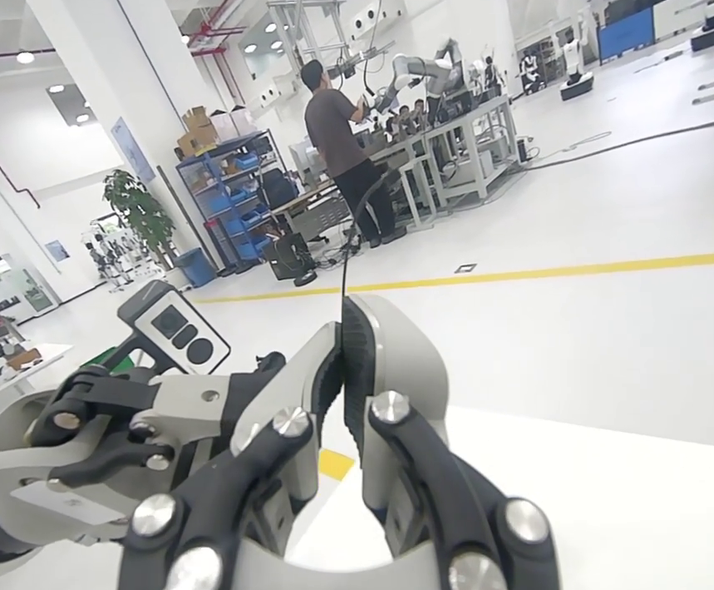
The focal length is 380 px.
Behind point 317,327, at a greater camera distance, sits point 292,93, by 11 ft.
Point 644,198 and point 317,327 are 7 ft apart.
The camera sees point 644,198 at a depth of 8 ft.
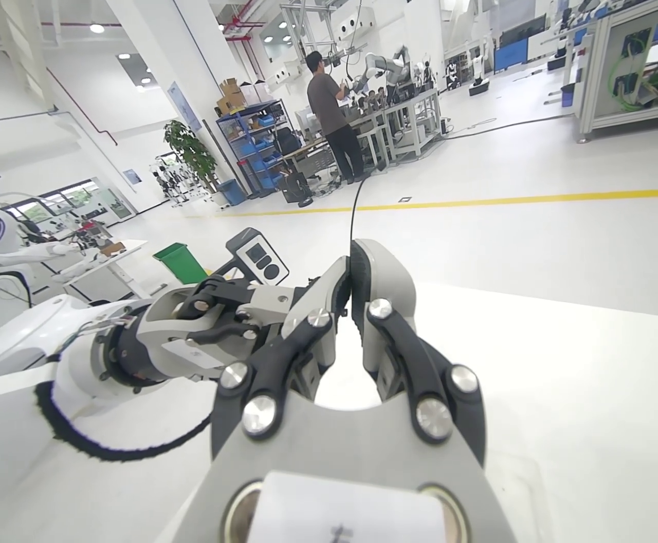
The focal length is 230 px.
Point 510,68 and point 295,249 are 22 ft apart.
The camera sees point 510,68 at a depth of 17 ft.
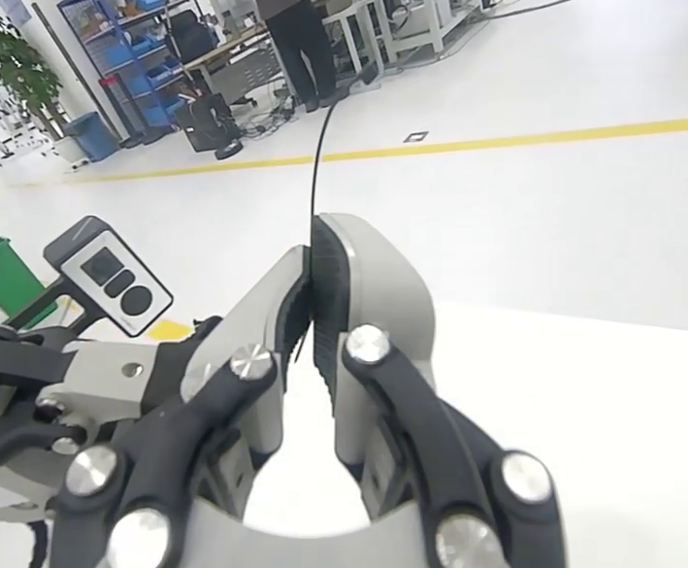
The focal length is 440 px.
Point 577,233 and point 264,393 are 5 ft apart.
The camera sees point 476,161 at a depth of 7 ft.
